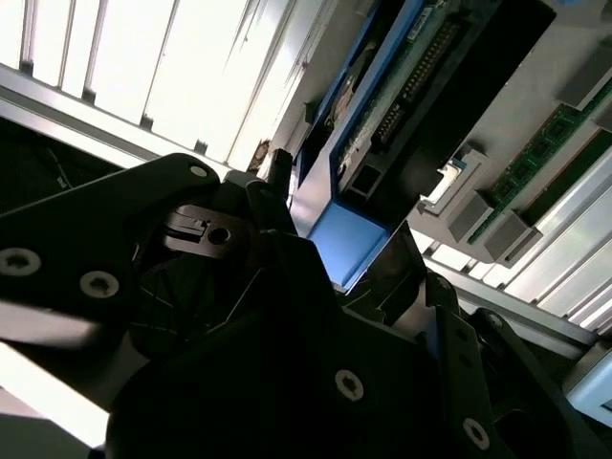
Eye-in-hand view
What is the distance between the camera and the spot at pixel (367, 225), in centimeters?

11.5 cm.

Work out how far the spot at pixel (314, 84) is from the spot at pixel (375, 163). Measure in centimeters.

15.5 cm.

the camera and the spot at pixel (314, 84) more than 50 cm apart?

Nope.

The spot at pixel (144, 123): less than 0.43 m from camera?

Yep.

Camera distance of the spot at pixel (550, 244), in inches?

12.2 in.

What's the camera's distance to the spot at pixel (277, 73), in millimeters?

244 mm.

